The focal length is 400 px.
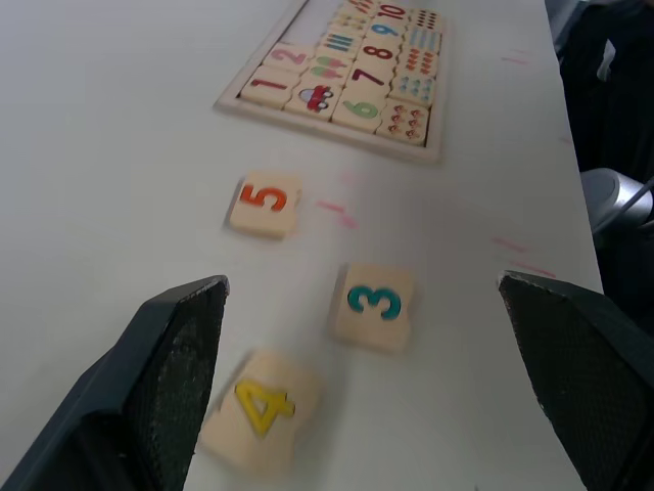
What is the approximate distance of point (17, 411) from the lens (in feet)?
0.397

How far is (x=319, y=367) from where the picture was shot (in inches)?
5.61

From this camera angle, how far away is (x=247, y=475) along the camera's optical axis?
11.8 cm

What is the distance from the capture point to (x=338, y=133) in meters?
0.224

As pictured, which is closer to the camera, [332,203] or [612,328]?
[612,328]

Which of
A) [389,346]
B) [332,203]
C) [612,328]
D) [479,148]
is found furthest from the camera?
[479,148]

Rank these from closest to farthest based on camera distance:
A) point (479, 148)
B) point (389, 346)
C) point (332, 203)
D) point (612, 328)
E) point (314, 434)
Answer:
point (612, 328) → point (314, 434) → point (389, 346) → point (332, 203) → point (479, 148)

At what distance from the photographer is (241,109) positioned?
8.91 inches

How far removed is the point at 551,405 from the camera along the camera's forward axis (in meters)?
0.081

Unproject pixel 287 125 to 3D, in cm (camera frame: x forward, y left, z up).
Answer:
(22.3, 2.1, 6.7)

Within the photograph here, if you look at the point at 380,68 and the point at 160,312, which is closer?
the point at 160,312

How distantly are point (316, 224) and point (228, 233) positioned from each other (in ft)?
0.129

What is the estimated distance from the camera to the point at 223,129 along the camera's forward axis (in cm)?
21.5

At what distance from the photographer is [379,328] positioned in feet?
0.504

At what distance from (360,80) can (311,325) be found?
0.173 meters

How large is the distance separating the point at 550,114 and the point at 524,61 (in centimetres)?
7.0

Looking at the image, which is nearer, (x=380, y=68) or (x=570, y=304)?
(x=570, y=304)

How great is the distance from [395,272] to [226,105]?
0.138 m

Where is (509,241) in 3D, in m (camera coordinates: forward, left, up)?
(0.192, -0.088, 0.001)

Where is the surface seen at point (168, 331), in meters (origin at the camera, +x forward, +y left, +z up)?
(0.067, 0.026, -0.015)

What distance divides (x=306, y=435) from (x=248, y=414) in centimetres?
2.0

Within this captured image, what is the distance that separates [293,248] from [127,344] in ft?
0.366

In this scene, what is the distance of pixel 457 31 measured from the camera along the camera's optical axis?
33.0cm
